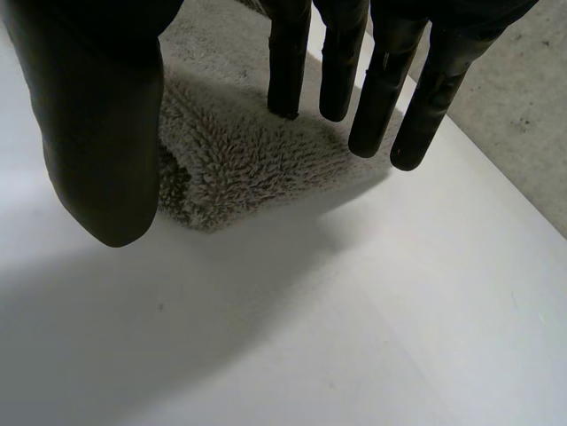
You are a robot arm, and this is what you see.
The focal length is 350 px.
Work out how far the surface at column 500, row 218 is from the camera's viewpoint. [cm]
roughly 48.5 cm

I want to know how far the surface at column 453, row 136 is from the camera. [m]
roughly 0.574 m

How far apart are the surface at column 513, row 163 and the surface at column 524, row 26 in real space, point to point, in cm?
roughly 21.4 cm

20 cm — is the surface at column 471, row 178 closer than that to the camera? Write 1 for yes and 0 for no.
0

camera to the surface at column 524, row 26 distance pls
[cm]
roughly 54.1 cm

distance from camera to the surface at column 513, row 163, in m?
roughly 0.585 m

